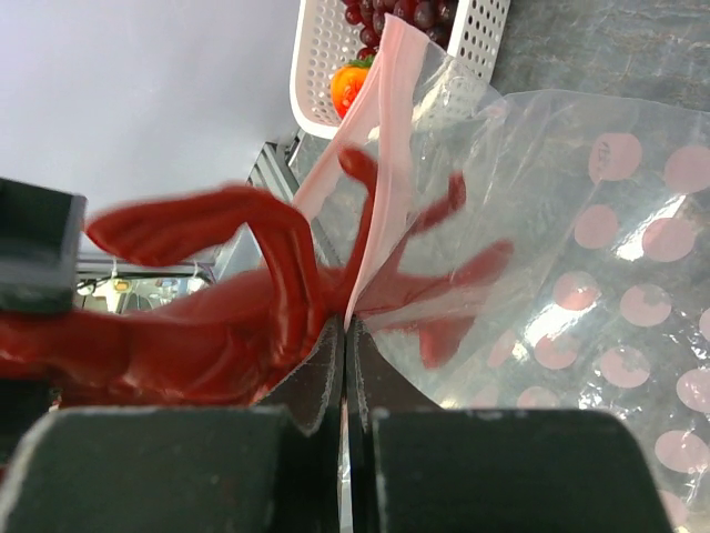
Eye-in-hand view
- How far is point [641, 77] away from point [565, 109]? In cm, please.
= 5.4
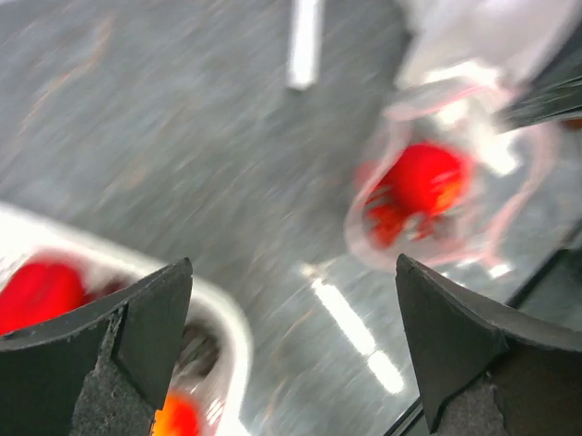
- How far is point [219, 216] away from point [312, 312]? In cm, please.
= 16.7
